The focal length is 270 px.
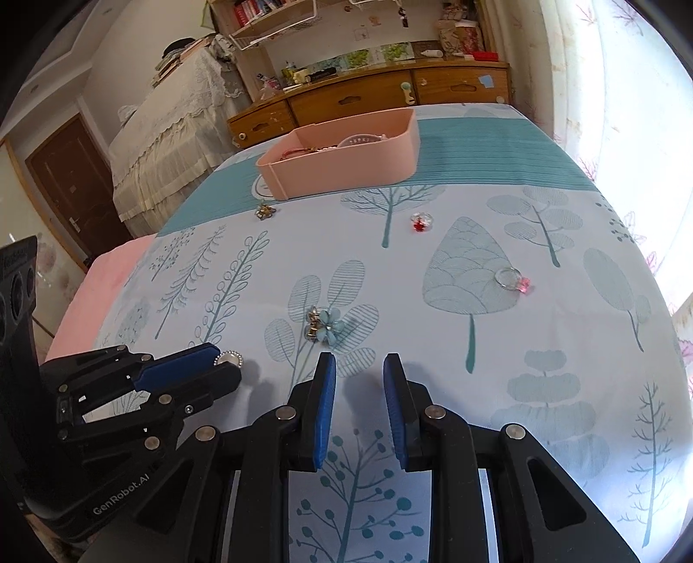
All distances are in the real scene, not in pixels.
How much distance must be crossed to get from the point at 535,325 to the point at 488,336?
0.093 ft

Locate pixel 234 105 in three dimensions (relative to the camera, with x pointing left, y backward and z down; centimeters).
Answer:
(62.6, -98.4, -98.0)

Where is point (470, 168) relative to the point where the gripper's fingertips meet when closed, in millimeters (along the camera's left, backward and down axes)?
(-105, -84, -158)

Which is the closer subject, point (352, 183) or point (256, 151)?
point (352, 183)

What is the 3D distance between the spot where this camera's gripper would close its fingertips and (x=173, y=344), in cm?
14.1

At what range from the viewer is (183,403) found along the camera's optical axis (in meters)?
0.090

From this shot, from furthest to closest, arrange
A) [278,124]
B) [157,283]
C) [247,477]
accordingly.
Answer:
1. [278,124]
2. [157,283]
3. [247,477]

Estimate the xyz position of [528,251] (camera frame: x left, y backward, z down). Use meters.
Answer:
(-0.111, -0.145, -0.030)

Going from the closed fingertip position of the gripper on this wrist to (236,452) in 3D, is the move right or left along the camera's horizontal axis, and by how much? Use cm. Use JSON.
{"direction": "left", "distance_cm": 3.3}

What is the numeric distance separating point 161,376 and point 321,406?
86 mm

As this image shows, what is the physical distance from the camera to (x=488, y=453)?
57mm

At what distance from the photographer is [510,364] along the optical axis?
0.363 ft

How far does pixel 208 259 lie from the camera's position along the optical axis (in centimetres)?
21.6

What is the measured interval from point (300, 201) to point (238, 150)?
3.862 ft

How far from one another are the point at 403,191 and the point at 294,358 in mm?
160

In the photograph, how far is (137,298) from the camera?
20.8 cm

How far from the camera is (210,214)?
0.903 feet

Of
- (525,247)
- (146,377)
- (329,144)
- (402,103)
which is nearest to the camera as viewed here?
(146,377)

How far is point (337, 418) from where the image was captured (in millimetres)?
120

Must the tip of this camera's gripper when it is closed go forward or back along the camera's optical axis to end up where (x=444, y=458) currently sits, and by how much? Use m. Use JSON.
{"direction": "back", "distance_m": 0.076}

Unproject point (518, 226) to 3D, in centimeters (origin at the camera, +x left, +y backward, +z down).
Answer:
(-11.4, -15.9, -5.0)

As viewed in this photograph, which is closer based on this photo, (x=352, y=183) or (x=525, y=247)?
(x=525, y=247)

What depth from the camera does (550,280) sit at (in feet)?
0.421

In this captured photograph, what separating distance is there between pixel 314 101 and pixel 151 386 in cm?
105.4

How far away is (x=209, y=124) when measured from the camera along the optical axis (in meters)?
0.932

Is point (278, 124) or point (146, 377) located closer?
point (146, 377)

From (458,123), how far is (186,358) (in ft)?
1.294
